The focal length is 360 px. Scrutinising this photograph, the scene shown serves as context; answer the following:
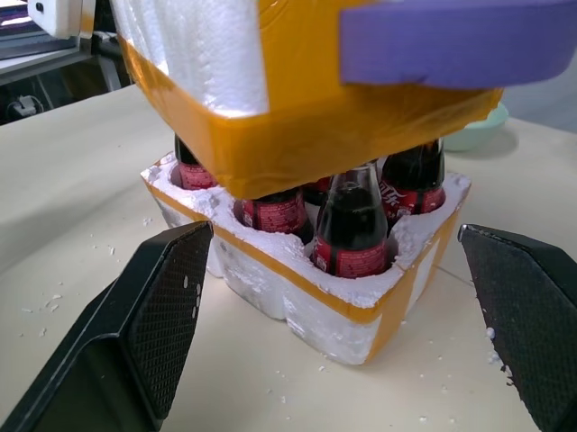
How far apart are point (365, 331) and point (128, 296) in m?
0.19

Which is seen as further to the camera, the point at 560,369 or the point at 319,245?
the point at 319,245

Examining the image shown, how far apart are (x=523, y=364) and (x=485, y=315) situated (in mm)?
17

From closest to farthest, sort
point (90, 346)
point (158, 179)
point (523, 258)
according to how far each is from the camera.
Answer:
point (90, 346), point (523, 258), point (158, 179)

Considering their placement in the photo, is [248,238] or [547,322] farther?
[248,238]

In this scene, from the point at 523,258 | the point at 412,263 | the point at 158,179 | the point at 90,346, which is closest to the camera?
the point at 90,346

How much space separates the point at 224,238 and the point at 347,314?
0.365 feet

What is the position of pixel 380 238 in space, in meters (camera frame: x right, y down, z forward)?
(0.061, 0.014, 0.225)

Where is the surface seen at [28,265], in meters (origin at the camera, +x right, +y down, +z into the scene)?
(-0.285, 0.056, 0.392)

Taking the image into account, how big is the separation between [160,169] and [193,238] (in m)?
0.26

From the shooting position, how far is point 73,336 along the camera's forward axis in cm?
5.7

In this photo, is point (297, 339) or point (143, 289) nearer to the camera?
point (143, 289)

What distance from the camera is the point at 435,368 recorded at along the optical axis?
279 millimetres

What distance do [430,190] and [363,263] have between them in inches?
3.37

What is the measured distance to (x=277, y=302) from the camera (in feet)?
0.94

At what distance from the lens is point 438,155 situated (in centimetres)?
26.4

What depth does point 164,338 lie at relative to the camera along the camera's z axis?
0.07 metres

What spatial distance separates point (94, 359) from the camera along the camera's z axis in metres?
0.06

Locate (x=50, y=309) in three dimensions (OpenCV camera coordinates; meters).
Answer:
(-0.229, 0.092, 0.345)

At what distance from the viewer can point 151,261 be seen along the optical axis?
0.07 metres

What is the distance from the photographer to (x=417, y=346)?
0.963 ft

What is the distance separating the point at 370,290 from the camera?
0.22m

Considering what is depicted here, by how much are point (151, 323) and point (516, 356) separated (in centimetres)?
7.6
